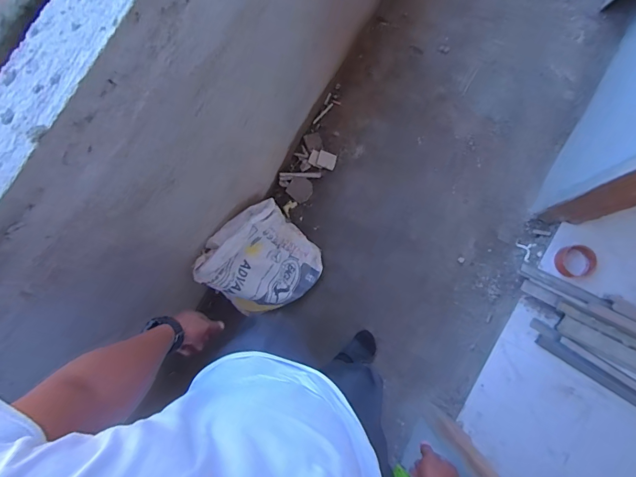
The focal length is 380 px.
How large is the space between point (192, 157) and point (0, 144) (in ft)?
1.377

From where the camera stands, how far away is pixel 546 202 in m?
1.391

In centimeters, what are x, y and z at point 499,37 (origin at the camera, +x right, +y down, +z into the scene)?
(79.6, -88.4, 167.3)

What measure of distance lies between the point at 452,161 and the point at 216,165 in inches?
38.04

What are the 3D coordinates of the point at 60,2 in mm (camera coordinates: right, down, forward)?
(-377, -346, 557)

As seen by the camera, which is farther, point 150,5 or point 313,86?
point 313,86

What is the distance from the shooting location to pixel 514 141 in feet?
4.954

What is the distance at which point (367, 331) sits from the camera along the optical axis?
145.0 centimetres

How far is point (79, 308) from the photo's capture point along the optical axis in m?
0.843

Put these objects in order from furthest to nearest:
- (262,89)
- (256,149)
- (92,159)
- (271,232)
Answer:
1. (271,232)
2. (256,149)
3. (262,89)
4. (92,159)

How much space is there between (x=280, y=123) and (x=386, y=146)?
19.92 inches

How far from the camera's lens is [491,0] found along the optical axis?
67.14 inches

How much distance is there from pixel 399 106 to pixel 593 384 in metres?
1.241

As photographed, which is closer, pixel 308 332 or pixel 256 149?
pixel 256 149

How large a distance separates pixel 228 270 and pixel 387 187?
73.0cm

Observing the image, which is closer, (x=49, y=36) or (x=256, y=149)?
(x=49, y=36)

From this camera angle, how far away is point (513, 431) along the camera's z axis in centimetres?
128.6

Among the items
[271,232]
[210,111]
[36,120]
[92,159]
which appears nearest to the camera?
[36,120]

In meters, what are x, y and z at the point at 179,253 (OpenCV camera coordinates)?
(-0.405, 0.043, 1.115)

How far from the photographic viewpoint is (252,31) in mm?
887

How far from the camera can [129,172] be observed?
74.7 cm

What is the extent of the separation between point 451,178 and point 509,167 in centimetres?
21.6

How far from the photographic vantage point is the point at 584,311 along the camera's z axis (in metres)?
1.269
